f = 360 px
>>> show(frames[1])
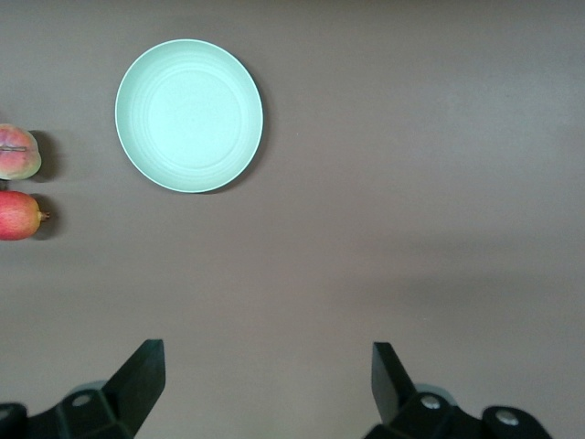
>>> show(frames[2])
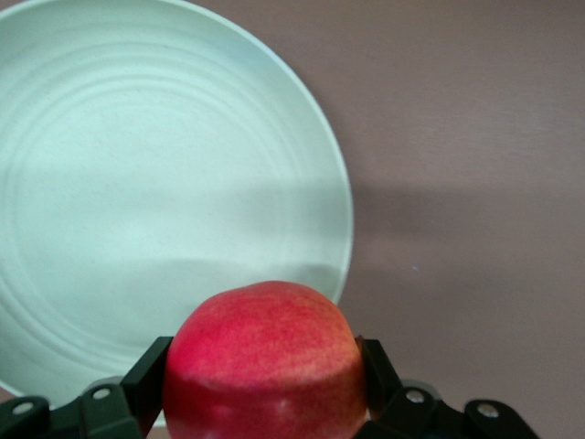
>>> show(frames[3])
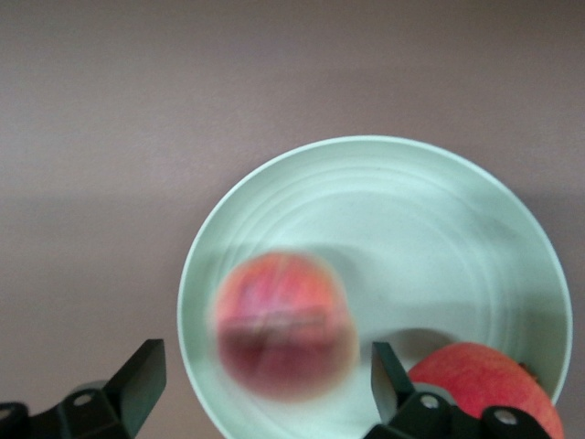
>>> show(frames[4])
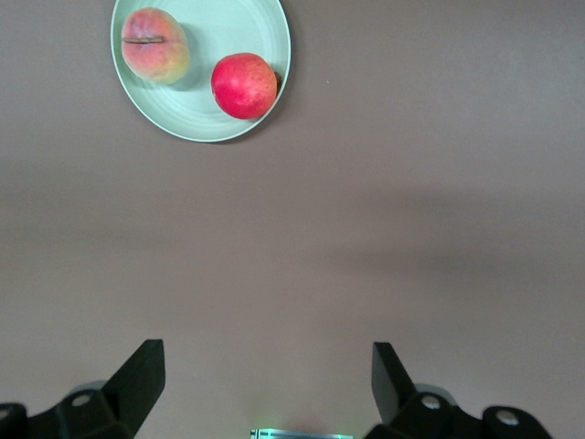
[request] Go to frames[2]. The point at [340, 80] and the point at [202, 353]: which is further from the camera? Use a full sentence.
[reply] Given the point at [340, 80] and the point at [202, 353], the farther one from the lens is the point at [340, 80].
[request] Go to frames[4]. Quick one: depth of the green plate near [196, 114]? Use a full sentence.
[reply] Seen from the camera, the green plate near [196, 114] lies at a depth of 19 inches.
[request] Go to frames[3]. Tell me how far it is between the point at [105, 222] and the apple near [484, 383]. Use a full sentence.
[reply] The point at [105, 222] and the apple near [484, 383] sit about 10 inches from each other.
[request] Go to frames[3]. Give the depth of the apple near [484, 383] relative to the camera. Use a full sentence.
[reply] The range from the camera to the apple near [484, 383] is 7 inches.
